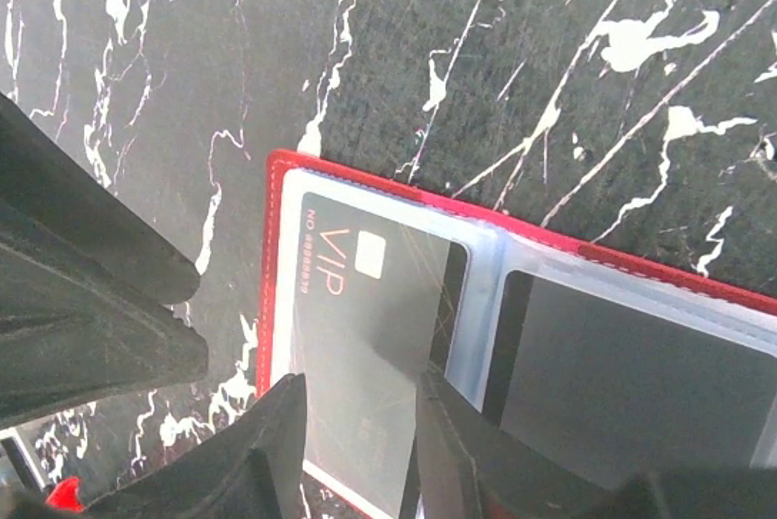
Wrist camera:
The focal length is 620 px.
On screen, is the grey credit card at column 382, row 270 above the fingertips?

yes

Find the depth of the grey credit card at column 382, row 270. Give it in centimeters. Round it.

16

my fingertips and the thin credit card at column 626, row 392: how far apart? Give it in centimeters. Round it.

6

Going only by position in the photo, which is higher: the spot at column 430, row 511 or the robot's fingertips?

the robot's fingertips

